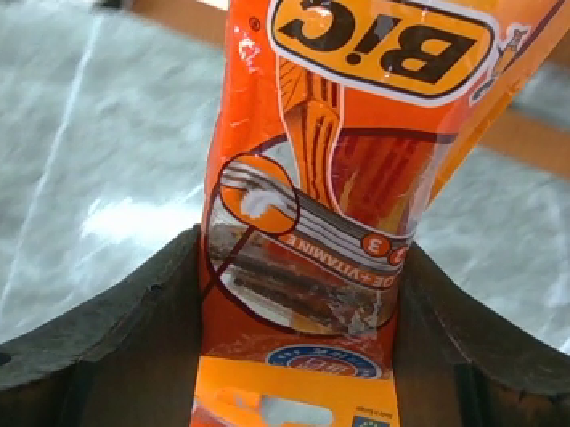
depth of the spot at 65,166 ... 13.9in
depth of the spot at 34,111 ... 13.7in
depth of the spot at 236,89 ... 4.2in
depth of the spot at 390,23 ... 3.6in
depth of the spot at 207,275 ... 5.0in
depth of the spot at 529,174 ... 12.0in
